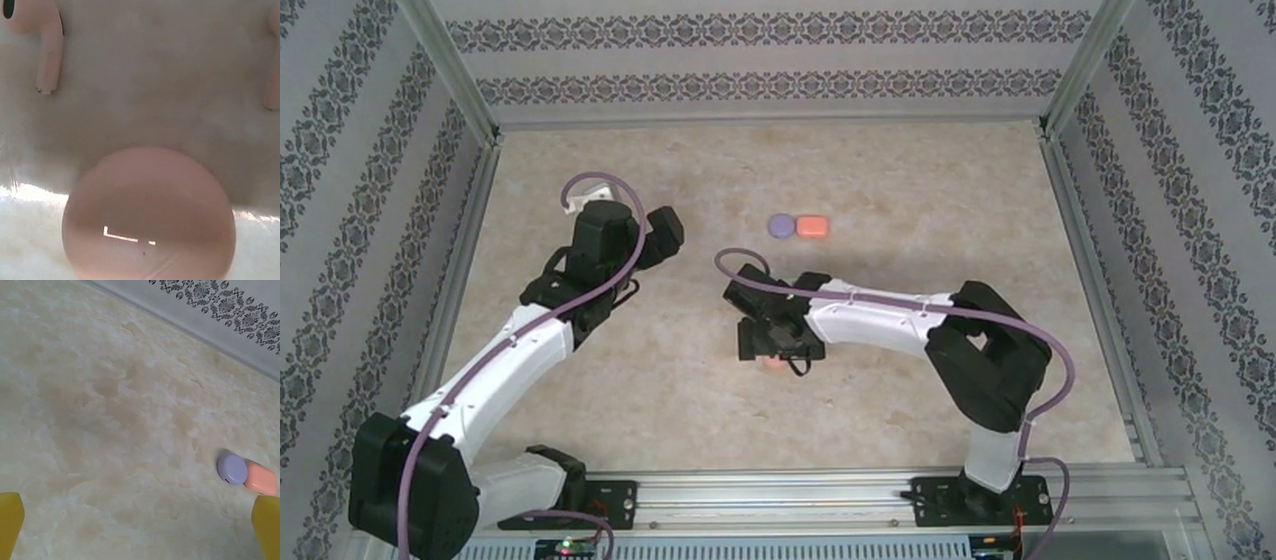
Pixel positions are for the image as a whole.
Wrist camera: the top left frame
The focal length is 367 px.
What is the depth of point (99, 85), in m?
0.110
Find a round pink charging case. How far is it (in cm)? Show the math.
Position in the image: (148, 229)
Edge pixels: (62, 230), (235, 230)
Size in pixels = 235 − 62 = 173 px
True size ≈ 4.9 cm
Depth = focal length × true size / size in pixels = 367 × 4.9 / 173 = 10.4 cm
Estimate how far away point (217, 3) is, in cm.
10.2
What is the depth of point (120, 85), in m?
0.109
